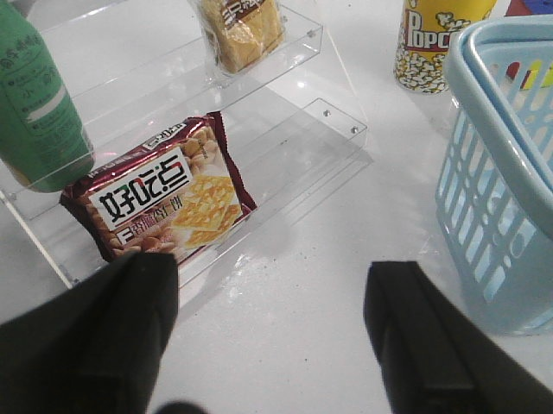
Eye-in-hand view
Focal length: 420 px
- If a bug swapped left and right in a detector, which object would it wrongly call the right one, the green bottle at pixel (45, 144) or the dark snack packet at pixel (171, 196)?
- The green bottle.
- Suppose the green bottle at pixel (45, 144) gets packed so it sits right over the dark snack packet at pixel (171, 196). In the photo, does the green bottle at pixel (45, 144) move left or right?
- Right.
